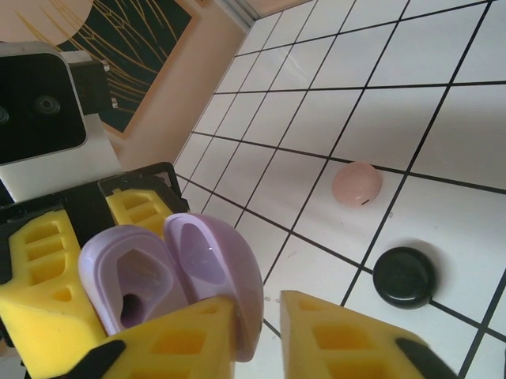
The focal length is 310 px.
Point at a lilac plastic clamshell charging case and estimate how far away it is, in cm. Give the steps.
Location: (217, 262)
Edge pixels: (195, 214), (252, 355)
Apparent span = sqrt((252 - 195)^2 + (355 - 214)^2) = 152 px
Real span ≈ 4.1 cm
Distance = focal length * real span / apparent span = 310 * 4.1 / 152 = 8.4 cm
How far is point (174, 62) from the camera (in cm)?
70.5
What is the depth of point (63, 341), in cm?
8.5
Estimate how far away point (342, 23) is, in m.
0.476
